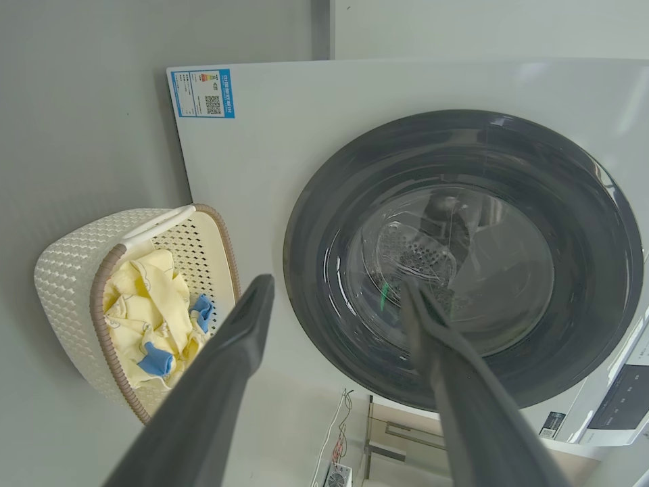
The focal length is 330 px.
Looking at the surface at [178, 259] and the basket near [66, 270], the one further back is the surface at [178, 259].
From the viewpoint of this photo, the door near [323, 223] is 493 mm away.
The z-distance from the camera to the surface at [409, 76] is 397 mm.
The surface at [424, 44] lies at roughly 879 mm from the camera.
